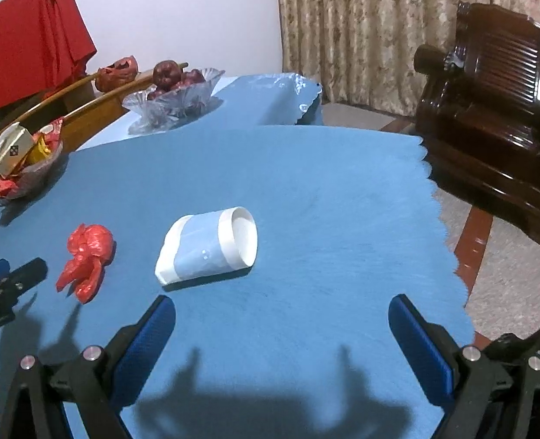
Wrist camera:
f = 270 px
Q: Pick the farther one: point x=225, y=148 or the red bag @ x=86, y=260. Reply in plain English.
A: It would be point x=225, y=148.
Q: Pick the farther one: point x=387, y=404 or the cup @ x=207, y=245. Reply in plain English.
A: It would be the cup @ x=207, y=245.
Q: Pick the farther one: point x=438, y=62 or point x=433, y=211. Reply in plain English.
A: It would be point x=438, y=62.
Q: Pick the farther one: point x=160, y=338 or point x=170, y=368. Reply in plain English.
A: It would be point x=170, y=368.
